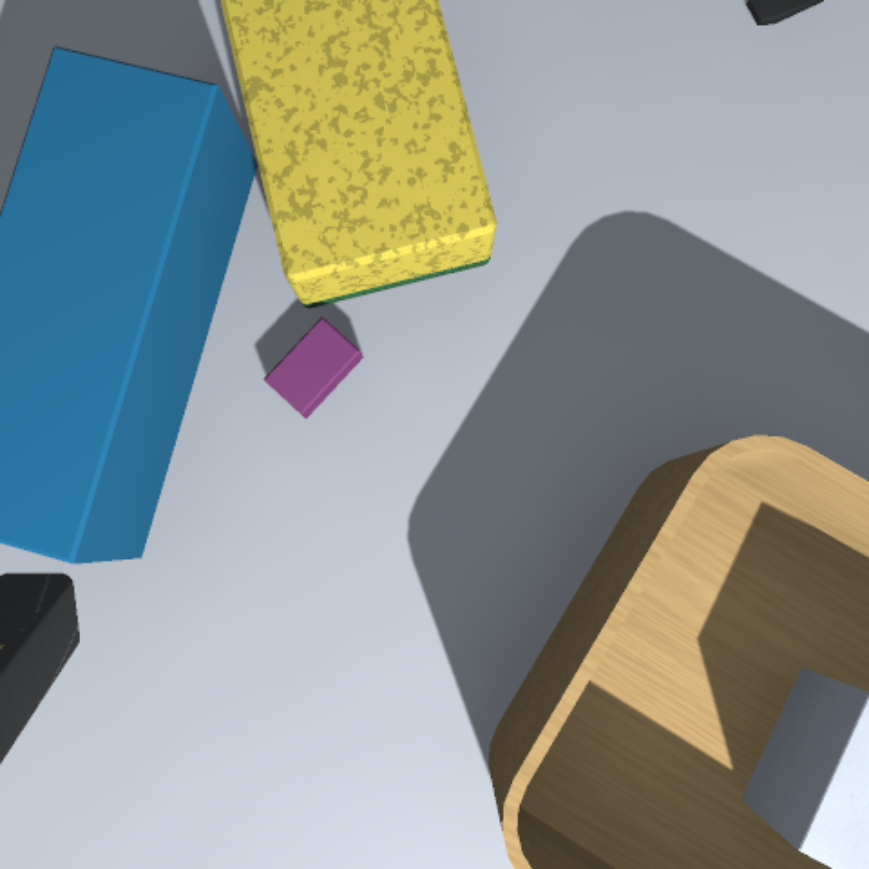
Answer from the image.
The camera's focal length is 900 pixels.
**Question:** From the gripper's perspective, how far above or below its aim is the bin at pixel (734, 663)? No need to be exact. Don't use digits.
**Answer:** Twelve centimetres down

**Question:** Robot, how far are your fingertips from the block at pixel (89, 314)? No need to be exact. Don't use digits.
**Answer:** Twenty-one centimetres

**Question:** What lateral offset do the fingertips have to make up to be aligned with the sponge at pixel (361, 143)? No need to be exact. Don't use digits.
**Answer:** Two centimetres left

